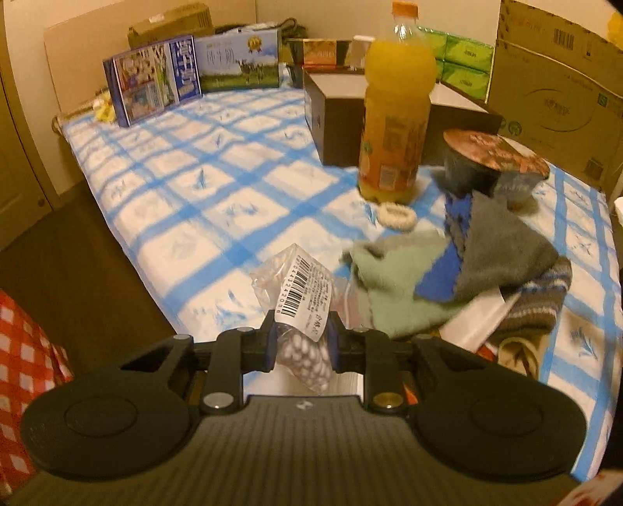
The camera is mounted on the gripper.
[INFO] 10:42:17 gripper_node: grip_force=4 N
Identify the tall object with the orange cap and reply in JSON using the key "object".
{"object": "bottle"}
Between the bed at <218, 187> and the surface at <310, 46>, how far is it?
629 millimeters
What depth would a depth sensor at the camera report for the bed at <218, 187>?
422 millimeters
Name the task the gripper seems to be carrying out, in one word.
Grasping
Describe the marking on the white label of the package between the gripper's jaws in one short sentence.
The label has a black barcode printed on it.
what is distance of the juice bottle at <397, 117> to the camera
306 millimeters
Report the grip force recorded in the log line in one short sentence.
The recorded grip force is 4 N.
